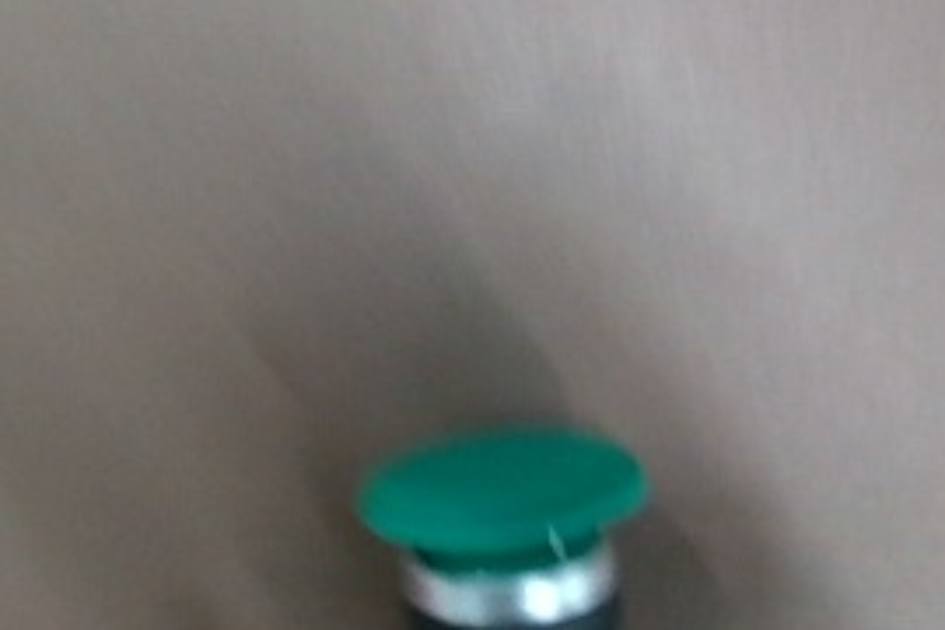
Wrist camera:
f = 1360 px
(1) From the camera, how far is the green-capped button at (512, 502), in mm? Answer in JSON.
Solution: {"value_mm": 185}
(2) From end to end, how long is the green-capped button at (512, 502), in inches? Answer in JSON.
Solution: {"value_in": 1.5}
